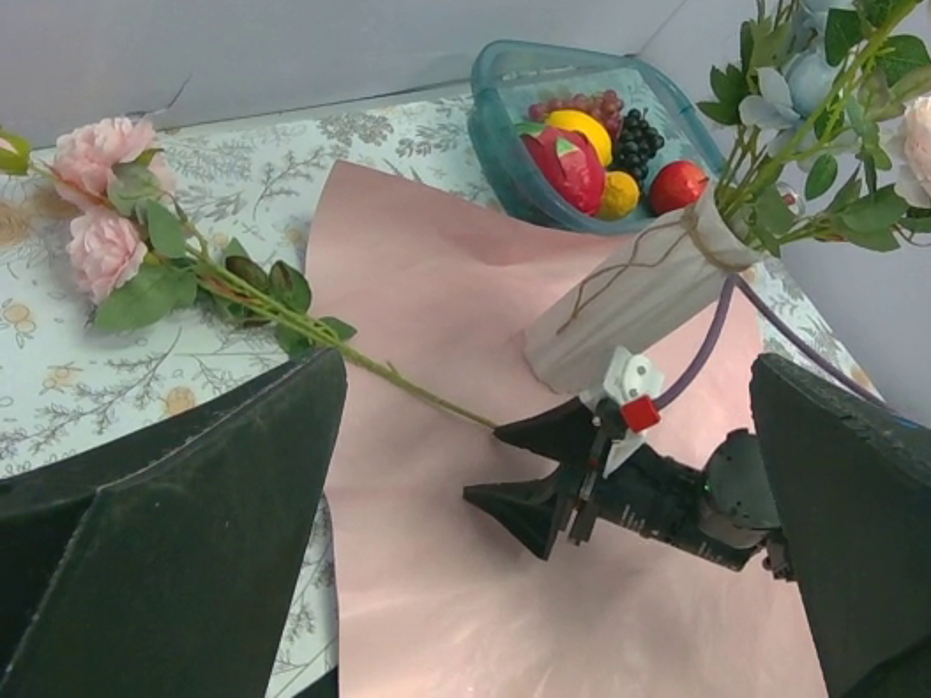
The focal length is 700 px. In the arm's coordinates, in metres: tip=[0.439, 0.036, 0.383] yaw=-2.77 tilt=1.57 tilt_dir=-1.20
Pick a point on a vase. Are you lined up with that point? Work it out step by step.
Vase: at (665, 274)
Where the gripper would land, going straight down: (188, 655)
Offset right in the picture ≈ 0.221 m
Offset up in the picture ≈ 0.257 m
Picture right, in the arm's axes = (cos(yaw), sin(yaw)) = (cos(-2.77), sin(-2.77)) = (-0.932, -0.363)
Picture up, in the arm's axes = (-sin(yaw), cos(yaw)) = (0.363, -0.932)
Move = offset right · picture right + offset up · picture up = 0.221 · (-0.932, -0.363) + 0.257 · (0.363, -0.932) = (-0.113, -0.320) m
New position = tip + move = (0.439, 0.036) + (-0.113, -0.320) = (0.326, -0.284) m
Distance to move = √((-0.113)² + (-0.320)²) = 0.339 m
Lined up (within 0.02 m)? 0.339 ≥ 0.02, so no
